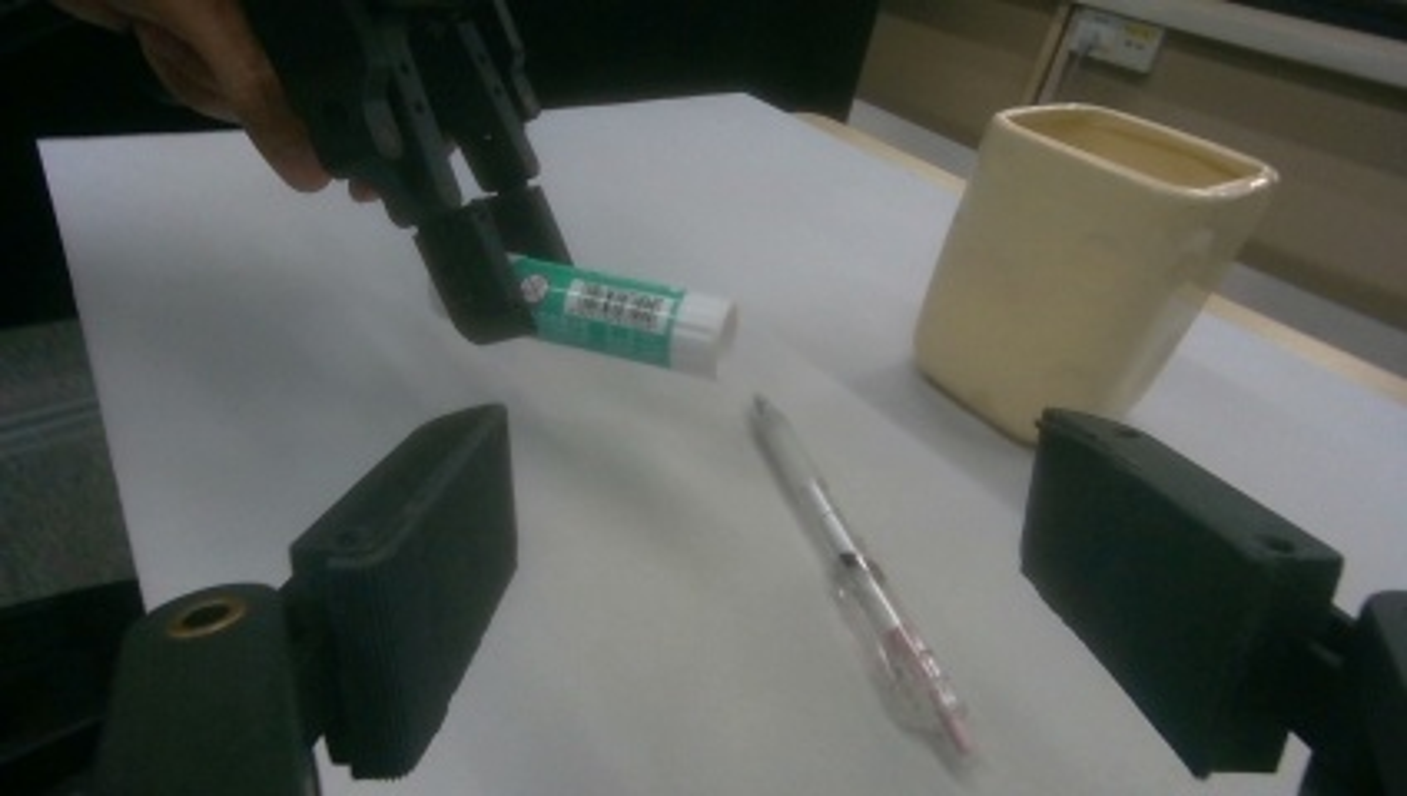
Let me know whether the cup at pixel (1110,207) exceeds 4.1 centimetres in width.
(A) No (B) Yes
B
Give me the range from the camera to the cup at pixel (1110,207).
(A) 45.4 centimetres (B) 23.1 centimetres (C) 11.8 centimetres
B
How long is the cup at pixel (1110,207) at its longest point?
(A) 13.8 centimetres (B) 53.4 centimetres (C) 105.1 centimetres (D) 27.2 centimetres
A
